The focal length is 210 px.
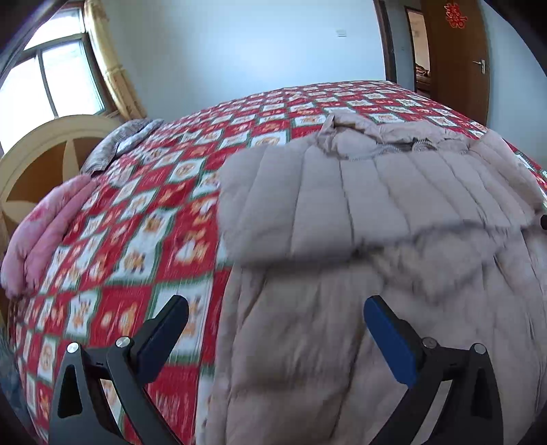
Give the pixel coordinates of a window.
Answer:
(44, 75)

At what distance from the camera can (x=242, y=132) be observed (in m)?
0.51

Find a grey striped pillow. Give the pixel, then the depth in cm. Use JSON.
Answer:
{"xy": [120, 144], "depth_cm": 91.6}

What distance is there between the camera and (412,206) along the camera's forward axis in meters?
0.15

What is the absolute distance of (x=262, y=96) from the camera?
988 mm

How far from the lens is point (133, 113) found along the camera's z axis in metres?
1.27

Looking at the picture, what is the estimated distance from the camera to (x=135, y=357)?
5.3 centimetres

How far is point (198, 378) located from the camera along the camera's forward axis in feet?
0.45

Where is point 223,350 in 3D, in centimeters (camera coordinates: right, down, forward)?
(-3.8, 8.3, 13.2)

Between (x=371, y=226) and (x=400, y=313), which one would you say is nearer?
(x=400, y=313)

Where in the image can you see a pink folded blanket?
[44,233]

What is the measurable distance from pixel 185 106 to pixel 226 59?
681mm

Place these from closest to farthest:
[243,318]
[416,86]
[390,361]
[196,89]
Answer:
[390,361]
[243,318]
[196,89]
[416,86]

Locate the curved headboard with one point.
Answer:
(41, 151)

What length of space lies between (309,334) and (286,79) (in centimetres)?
227.0

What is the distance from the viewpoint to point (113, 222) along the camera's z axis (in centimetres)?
35.9

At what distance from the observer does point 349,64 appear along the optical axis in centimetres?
153.1

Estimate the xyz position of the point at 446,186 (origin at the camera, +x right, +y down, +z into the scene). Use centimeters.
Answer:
(16.8, -4.9, 15.2)

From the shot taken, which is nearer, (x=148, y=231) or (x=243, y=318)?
(x=243, y=318)

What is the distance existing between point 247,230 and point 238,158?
4.56 inches

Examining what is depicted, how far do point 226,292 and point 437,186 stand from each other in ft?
0.72
